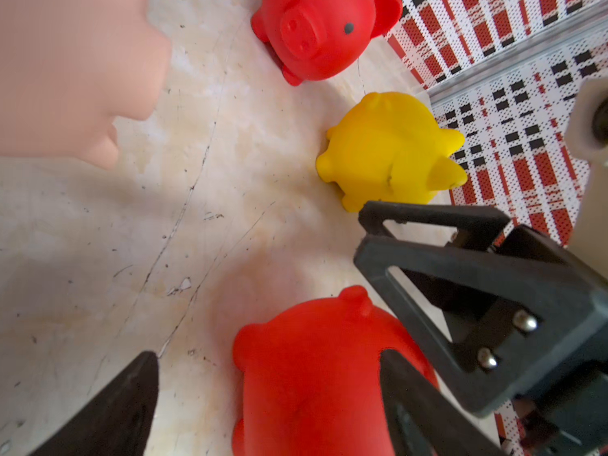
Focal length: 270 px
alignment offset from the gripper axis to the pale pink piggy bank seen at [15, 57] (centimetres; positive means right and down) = [-6.0, -8.9]
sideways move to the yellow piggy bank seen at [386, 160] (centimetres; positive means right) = 10.2
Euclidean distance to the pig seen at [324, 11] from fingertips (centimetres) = 22.5
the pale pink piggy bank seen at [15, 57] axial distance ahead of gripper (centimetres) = 1.1
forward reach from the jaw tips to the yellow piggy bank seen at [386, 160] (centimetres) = 16.5
